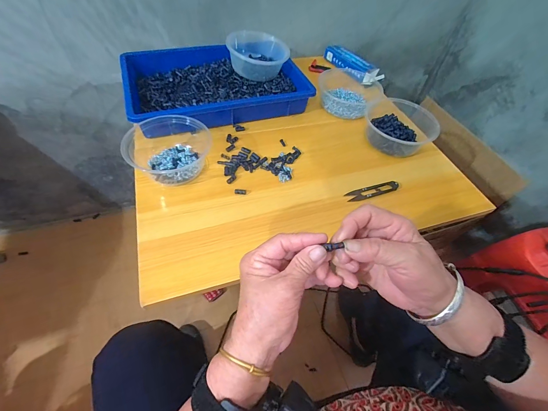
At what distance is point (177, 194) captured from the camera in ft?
1.436

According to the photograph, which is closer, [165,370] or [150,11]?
[165,370]

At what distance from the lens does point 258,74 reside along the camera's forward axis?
62.3 centimetres

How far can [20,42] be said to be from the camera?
0.590 meters

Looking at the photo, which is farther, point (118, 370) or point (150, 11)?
point (150, 11)

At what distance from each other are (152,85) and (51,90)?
292 mm

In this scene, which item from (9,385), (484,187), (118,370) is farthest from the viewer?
(484,187)

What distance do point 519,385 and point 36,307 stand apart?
1.114 m

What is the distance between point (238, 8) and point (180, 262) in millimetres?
618

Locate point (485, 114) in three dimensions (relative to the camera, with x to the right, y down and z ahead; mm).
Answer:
(667, -289, 848)

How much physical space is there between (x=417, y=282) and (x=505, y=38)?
908 mm

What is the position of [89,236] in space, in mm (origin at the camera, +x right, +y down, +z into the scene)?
(-634, 105, 922)

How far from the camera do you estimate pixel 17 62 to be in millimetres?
613

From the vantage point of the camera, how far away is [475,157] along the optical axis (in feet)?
2.872

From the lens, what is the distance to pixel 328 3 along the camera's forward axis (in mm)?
703

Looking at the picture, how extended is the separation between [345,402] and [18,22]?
896mm

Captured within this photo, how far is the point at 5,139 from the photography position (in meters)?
0.737

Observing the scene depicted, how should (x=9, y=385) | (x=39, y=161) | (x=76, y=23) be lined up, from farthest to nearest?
(x=39, y=161)
(x=9, y=385)
(x=76, y=23)

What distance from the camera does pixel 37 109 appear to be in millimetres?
697

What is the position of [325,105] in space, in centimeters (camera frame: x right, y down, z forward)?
(11.6, -22.6, 61.0)

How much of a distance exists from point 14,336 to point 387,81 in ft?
4.646

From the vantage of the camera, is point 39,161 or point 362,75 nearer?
point 362,75

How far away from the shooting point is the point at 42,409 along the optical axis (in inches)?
26.23
